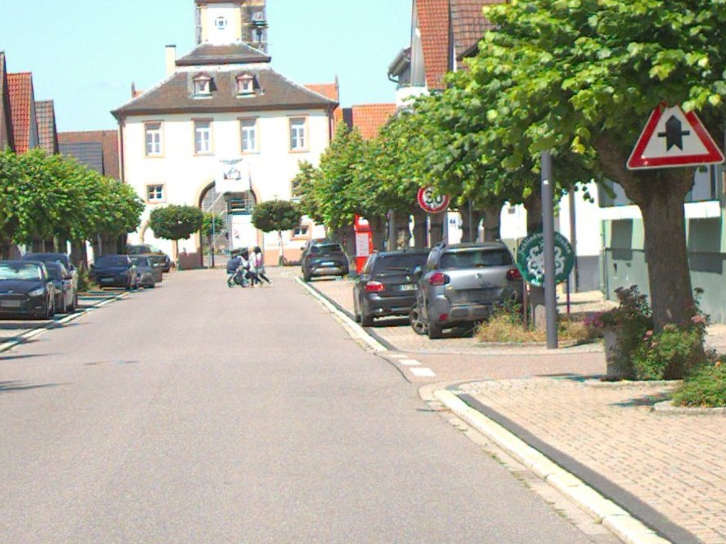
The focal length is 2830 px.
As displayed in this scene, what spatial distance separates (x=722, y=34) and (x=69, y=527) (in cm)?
965

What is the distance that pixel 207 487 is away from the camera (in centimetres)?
1850

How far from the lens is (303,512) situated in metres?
16.8

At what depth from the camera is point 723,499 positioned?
16.9 metres

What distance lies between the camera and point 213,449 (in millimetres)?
22176

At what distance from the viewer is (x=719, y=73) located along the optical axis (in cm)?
2360

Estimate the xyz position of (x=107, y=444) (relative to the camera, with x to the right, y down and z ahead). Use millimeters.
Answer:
(-2049, 1378, 22692)

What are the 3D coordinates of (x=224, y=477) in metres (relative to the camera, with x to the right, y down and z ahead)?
(-0.94, 1.39, 19.18)

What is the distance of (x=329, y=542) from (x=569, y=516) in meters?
2.14

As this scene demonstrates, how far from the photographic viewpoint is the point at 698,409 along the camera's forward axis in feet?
81.1

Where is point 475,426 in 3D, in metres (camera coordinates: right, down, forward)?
(1.00, 1.37, 25.36)

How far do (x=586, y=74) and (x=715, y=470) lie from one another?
6.28m

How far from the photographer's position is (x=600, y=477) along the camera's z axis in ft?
61.5

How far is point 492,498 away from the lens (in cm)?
1788

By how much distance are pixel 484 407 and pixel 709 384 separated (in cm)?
265

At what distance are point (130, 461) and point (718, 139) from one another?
6.56 metres

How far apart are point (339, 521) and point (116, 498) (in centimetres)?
204

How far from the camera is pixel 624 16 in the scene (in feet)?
76.8

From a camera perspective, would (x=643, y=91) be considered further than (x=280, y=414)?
No

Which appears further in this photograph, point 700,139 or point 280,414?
point 280,414
